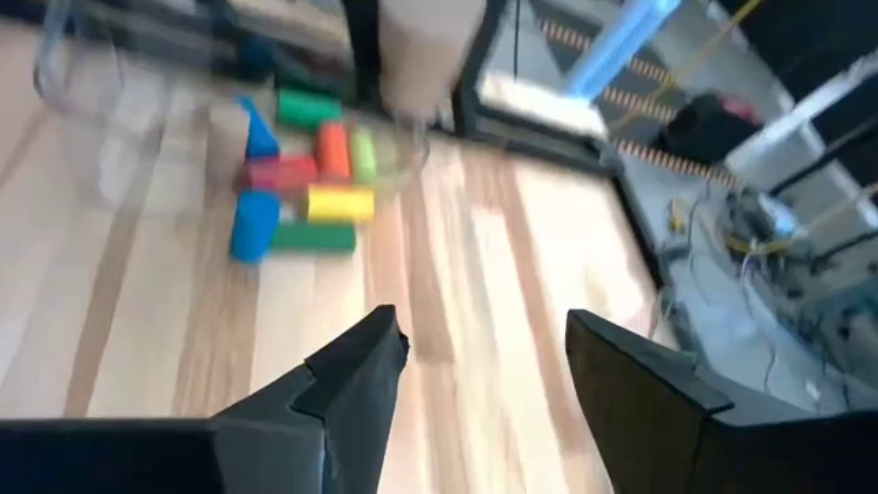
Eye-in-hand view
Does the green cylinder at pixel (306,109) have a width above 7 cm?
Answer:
no
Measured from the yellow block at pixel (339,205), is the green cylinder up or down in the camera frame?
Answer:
up
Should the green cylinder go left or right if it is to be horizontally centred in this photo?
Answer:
right
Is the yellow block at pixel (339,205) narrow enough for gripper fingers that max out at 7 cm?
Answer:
yes
